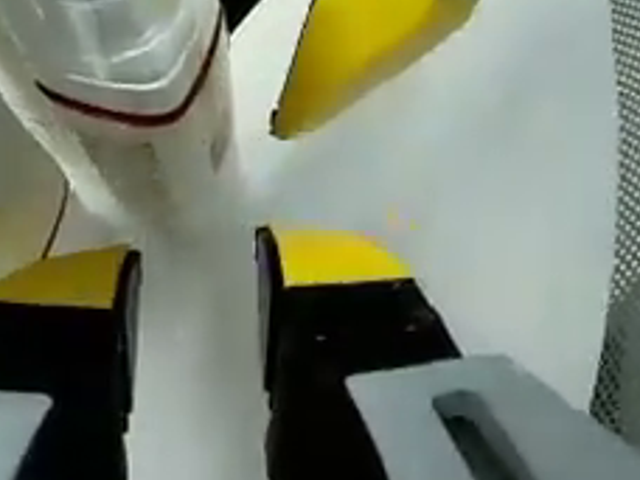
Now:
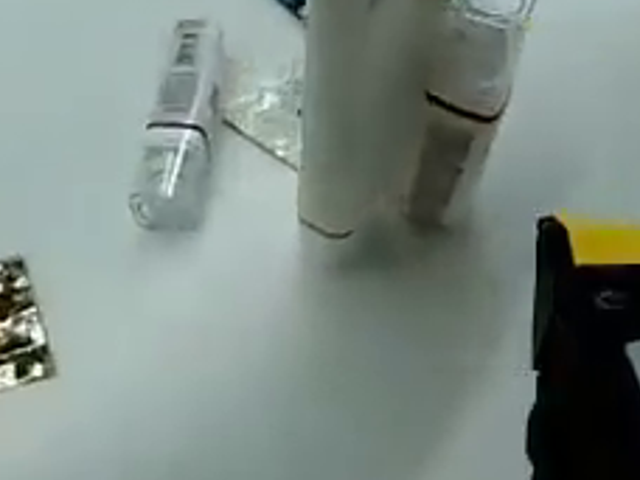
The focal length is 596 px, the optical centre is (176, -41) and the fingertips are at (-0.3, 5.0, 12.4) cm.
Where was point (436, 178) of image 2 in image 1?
[133, 191]
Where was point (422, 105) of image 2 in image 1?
[39, 95]
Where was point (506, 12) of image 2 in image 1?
out of view
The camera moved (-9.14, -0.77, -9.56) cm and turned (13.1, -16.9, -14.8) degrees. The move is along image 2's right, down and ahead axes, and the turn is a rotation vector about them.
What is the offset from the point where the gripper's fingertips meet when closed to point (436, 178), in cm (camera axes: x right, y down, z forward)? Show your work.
Same point in image 1: (133, 191)
Lens distortion: too large to triangulate
Depth by eye ≈ 20.2 cm
Right of the camera ≈ 10.0 cm
Down from the camera ≈ 8.4 cm
From the fingertips = (right, down, depth) − fingertips = (10.0, 8.4, 20.2) − (-0.3, 5.0, 12.4) = (10.3, 3.4, 7.8) cm
Between the fingers? no
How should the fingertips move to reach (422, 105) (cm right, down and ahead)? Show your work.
Same point in image 1: (39, 95)
Lens distortion: too large to triangulate
Depth by eye ≈ 20.3 cm
Right of the camera ≈ 9.1 cm
Down from the camera ≈ 5.4 cm
From the fingertips = (right, down, depth) − fingertips = (9.1, 5.4, 20.3) − (-0.3, 5.0, 12.4) = (9.4, 0.4, 7.9) cm
Between the fingers? no
